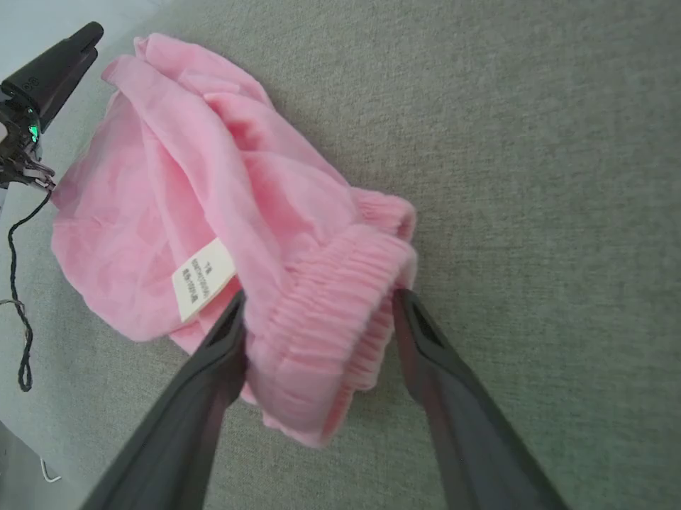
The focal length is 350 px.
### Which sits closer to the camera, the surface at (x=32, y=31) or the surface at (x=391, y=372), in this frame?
the surface at (x=391, y=372)

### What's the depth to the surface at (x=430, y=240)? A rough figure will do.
around 5 inches

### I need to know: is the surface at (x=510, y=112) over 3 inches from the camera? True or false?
true

